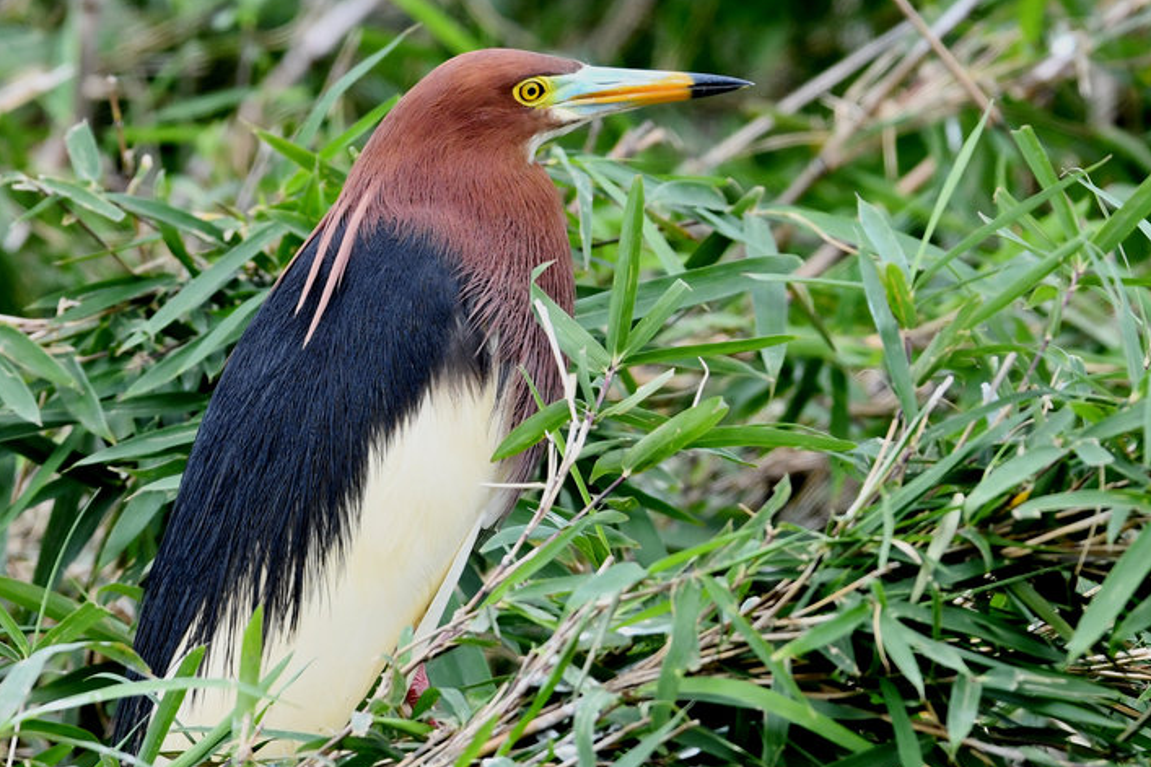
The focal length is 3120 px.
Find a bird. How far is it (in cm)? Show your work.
Pixel: (380, 398)
Edges: (186, 743), (555, 61)
Size in the image = √((555 - 186)² + (743 - 61)²) = 775 px
Actual size ≈ 24.0 cm
Depth = focal length · actual size / size in the image = 3120 · 24.0 / 775 = 96.6 cm
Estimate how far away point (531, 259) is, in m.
0.989
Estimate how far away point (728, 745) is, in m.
0.807
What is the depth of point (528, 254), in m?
0.989
